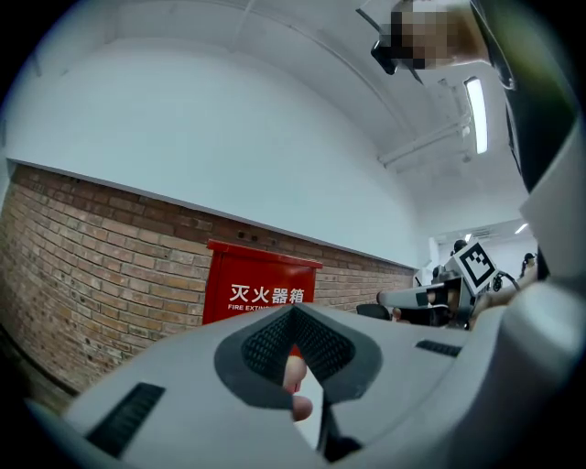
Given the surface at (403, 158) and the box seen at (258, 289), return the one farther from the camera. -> I'd go with the surface at (403, 158).
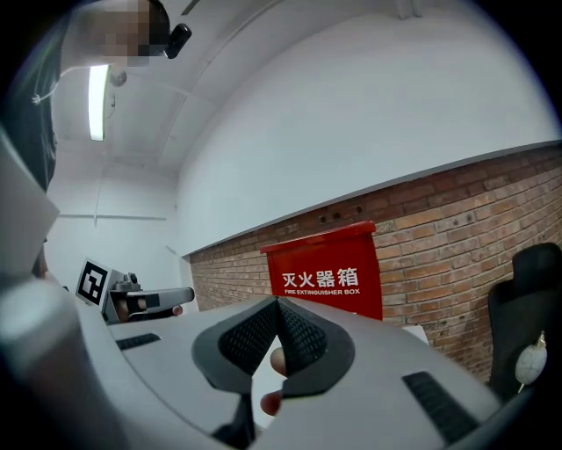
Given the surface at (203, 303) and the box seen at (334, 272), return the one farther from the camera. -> I'd go with the surface at (203, 303).
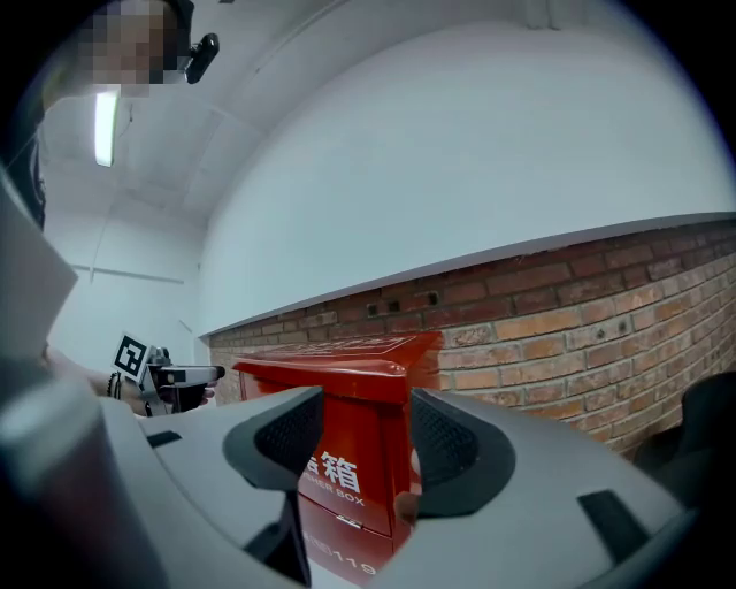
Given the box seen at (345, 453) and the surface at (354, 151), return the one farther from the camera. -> I'd go with the surface at (354, 151).
